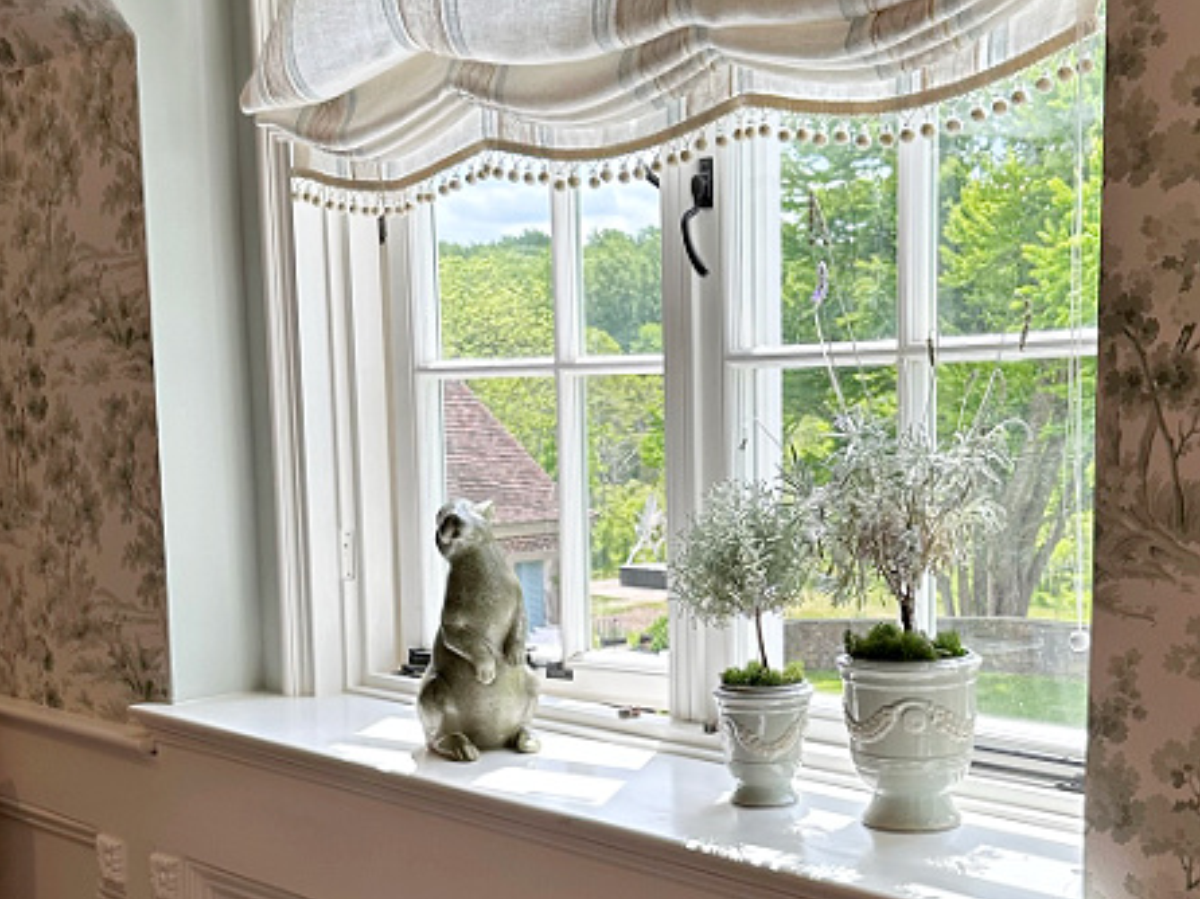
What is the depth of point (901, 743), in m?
1.93
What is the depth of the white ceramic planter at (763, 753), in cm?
206.1
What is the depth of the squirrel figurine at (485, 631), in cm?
242.0
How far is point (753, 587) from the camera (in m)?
2.07
